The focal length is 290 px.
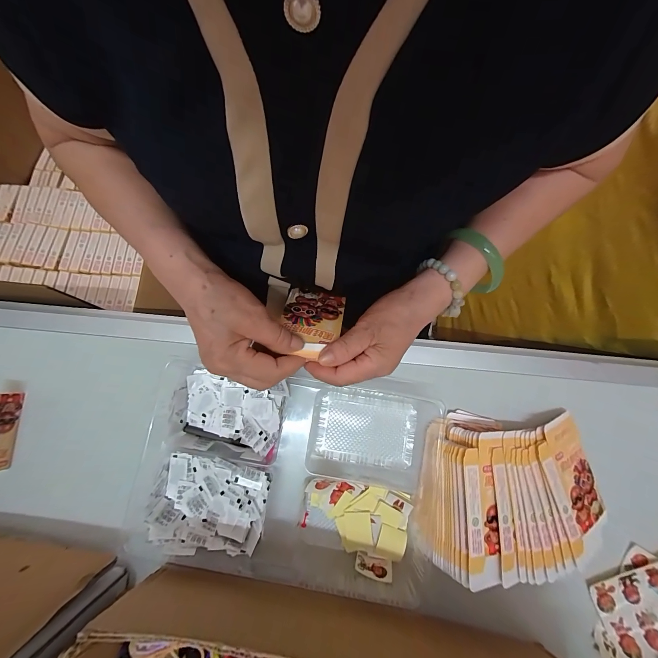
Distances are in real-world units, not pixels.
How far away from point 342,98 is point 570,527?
44.9 centimetres

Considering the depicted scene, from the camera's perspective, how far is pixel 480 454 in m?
0.315

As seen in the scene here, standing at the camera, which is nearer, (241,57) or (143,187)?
(241,57)

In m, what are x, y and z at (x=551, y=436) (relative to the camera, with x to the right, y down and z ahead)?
(0.254, 0.123, 0.334)

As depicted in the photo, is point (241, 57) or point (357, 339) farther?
point (357, 339)

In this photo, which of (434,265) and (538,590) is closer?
(434,265)

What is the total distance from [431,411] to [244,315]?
0.833ft

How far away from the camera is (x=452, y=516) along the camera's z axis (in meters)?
0.310

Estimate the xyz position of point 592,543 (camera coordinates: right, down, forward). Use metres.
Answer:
(0.307, 0.249, 0.341)

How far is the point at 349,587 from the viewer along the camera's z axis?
292 millimetres

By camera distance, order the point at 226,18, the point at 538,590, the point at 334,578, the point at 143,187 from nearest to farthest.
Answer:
the point at 226,18 → the point at 143,187 → the point at 334,578 → the point at 538,590

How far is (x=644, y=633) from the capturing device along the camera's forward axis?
318 mm

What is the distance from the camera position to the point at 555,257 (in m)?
0.642

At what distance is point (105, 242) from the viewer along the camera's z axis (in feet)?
2.001

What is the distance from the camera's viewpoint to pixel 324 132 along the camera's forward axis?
0.590 ft

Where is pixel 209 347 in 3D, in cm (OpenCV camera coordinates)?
(-9.5, 1.5, 23.3)

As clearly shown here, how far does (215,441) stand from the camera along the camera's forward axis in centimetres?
35.3

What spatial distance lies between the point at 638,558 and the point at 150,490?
55.4 centimetres

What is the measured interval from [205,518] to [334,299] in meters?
0.289

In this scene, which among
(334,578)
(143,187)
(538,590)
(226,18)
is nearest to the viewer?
(226,18)

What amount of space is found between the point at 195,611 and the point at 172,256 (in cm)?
32.9

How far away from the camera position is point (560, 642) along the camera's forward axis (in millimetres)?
320

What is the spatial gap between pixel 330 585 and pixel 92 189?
460mm
